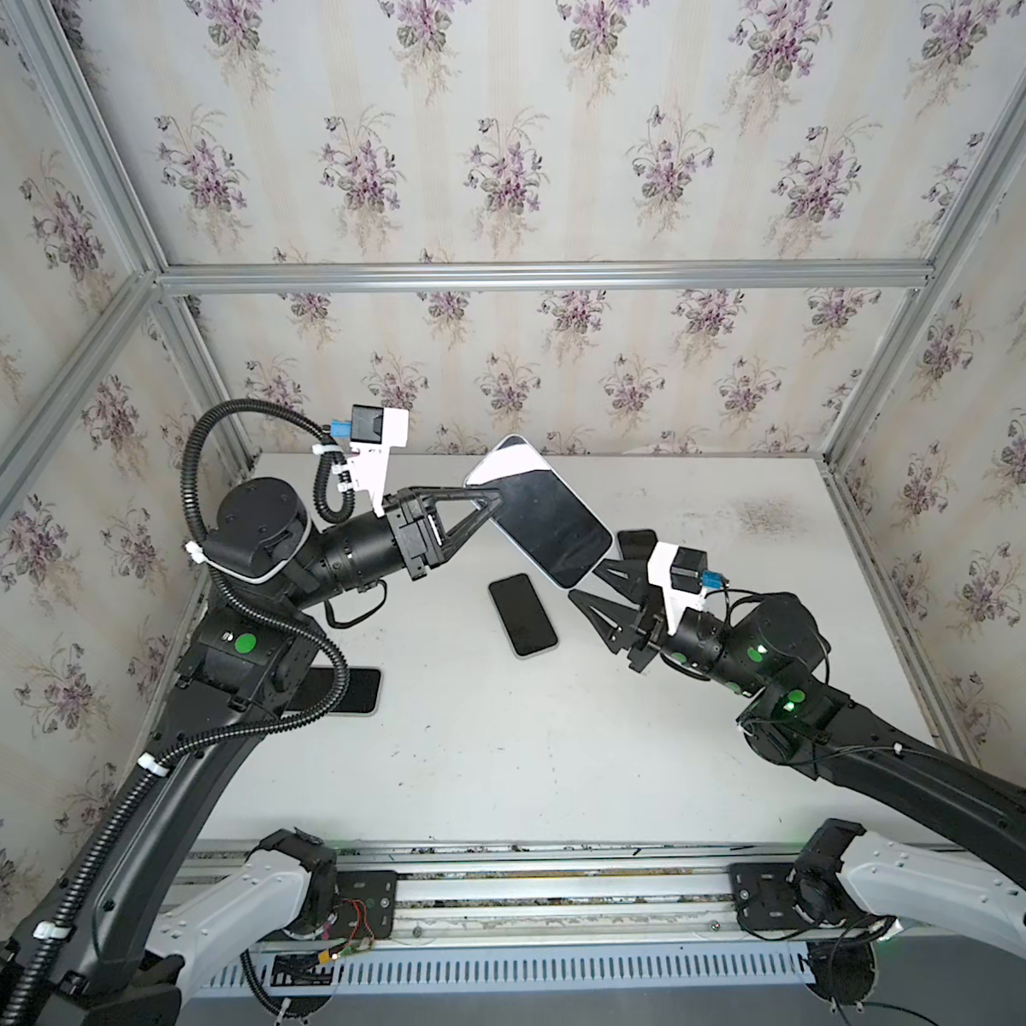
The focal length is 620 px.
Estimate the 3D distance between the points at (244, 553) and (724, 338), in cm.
94.7
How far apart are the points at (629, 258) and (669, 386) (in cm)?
26.7
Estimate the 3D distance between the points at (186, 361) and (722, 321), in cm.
92.2
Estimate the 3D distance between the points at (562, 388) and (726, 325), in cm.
31.2
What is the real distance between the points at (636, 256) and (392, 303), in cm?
41.6
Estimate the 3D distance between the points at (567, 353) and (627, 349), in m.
0.109
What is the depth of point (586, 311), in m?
1.085
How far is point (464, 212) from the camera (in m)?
0.962
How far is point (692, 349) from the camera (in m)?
1.138
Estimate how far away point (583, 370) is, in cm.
116.9
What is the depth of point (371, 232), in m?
0.983
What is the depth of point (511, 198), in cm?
94.9
